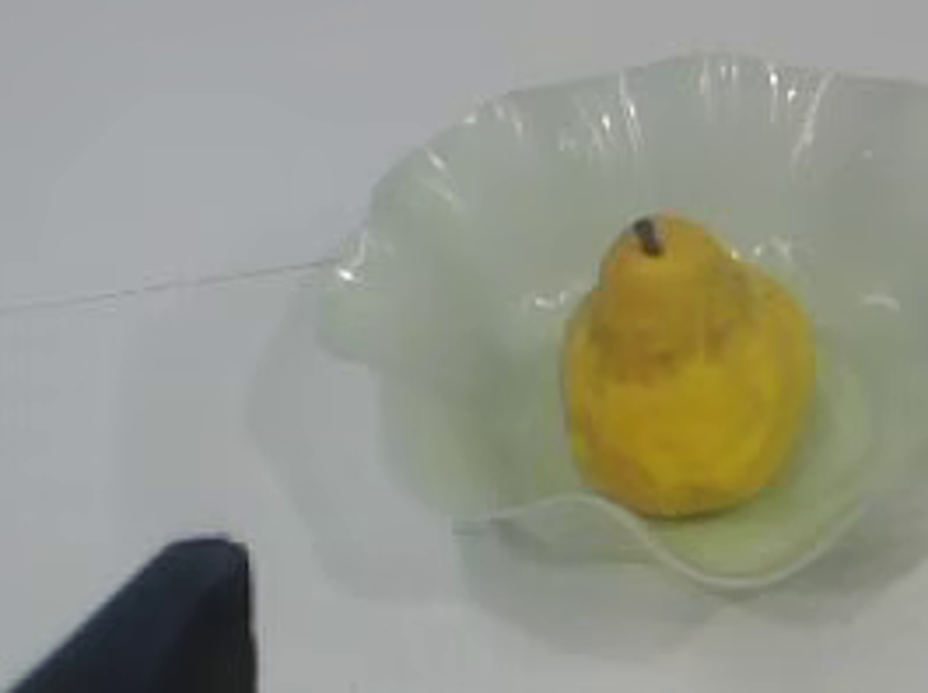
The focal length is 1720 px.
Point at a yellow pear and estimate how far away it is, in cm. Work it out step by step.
Position in the image: (688, 351)
Endpoints: (572, 316), (796, 439)
Size in pixels = √((796 − 572)² + (439 − 316)²) = 256 px
Real size ≈ 6.7 cm
Distance = focal length × real size / size in pixels = 1720 × 6.7 / 256 = 45.0 cm
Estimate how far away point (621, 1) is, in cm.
70.5
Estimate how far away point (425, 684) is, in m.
0.426
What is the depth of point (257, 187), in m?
0.607
